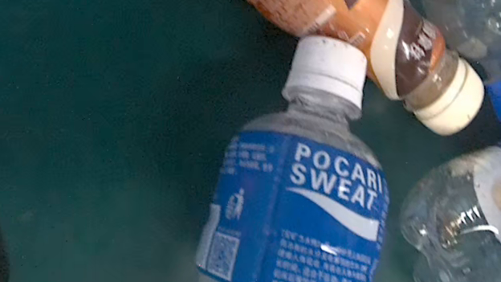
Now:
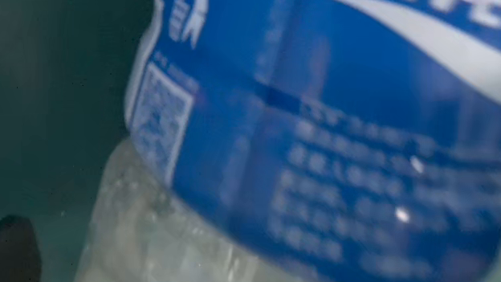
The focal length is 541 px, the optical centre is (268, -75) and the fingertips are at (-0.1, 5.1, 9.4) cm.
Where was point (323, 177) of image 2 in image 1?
[291, 260]
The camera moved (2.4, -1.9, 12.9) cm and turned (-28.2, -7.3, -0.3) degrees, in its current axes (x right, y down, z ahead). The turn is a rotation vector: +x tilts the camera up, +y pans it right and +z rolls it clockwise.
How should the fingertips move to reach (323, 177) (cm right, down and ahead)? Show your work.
In image 1: (291, 260)
Lens distortion: small, but non-square pixels can throw off triangulation
Estimated depth ≈ 6.1 cm
Right of the camera ≈ 0.6 cm
Down from the camera ≈ 2.6 cm
Offset = (right, down, depth) - fingertips = (0.6, 2.6, 6.1) - (-0.1, 5.1, 9.4) = (0.7, -2.5, -3.3) cm
Between the fingers? no
